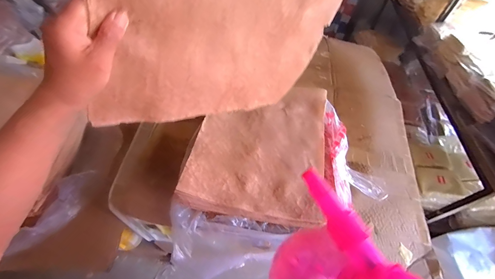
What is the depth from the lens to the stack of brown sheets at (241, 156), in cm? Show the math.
Edges: (183, 167), (324, 167)
Real size parallel to the image plane ~ 34.7 cm
Size in pixels = 324 - 183 = 141 px
Focal length ~ 240 px
Depth = focal length * real size / size in pixels = 240 * 34.7 / 141 = 59.1 cm
